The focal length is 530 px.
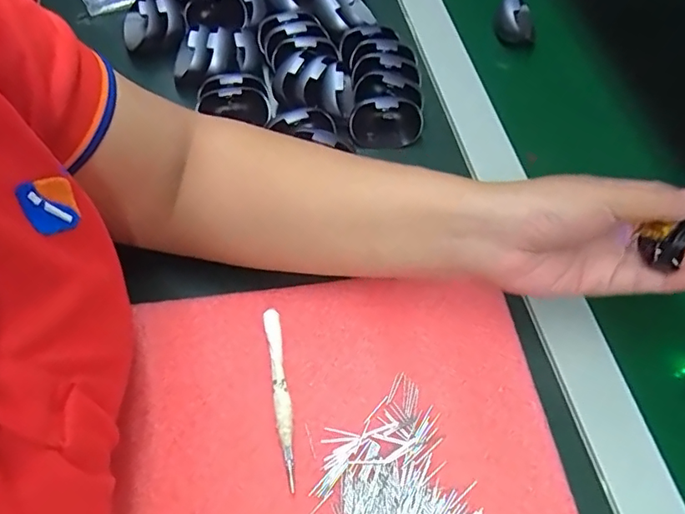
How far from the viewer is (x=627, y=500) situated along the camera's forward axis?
0.309 m

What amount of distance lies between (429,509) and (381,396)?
68 millimetres

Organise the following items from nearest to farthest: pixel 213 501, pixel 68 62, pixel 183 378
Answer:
pixel 68 62 → pixel 213 501 → pixel 183 378

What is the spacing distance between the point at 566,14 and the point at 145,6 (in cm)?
40.8

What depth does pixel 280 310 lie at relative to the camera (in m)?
0.353

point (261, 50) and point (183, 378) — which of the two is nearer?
point (183, 378)

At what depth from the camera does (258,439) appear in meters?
0.309

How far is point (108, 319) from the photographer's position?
25.4cm

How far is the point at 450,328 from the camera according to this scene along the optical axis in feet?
1.127

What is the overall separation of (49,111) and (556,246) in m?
0.266

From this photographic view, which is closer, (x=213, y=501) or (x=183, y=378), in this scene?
(x=213, y=501)

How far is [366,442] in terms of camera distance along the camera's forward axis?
0.312 metres

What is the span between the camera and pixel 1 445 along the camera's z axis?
0.643ft

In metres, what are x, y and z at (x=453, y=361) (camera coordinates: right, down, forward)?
(0.071, 0.067, 0.336)

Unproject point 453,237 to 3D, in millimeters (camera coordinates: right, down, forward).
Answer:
(62, -11, 297)

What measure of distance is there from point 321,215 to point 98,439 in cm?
16.3

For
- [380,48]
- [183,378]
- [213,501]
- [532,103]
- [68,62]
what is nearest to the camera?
[68,62]

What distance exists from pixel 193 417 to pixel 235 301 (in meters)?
0.079

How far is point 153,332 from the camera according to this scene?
13.49 inches

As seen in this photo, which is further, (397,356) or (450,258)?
(397,356)

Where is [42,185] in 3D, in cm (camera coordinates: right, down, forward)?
(-13.0, -3.1, 22.9)

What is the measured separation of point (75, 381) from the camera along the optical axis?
230mm
